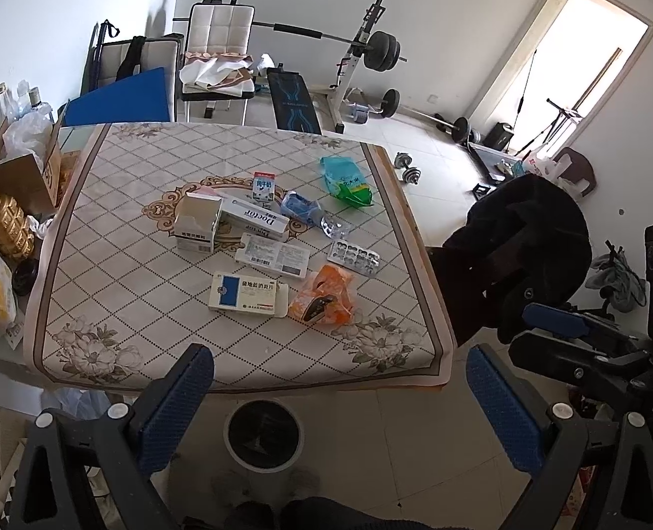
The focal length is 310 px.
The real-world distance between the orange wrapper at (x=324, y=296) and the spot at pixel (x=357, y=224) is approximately 0.25 meters.
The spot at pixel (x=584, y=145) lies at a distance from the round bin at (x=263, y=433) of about 2.66 meters.
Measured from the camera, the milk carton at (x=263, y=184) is 0.66 meters away.
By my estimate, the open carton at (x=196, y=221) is 0.50 meters from the camera.
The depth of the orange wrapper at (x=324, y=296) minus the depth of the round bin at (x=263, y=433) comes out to -0.44 meters.
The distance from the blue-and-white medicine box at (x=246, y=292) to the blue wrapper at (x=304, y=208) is 0.24 meters.
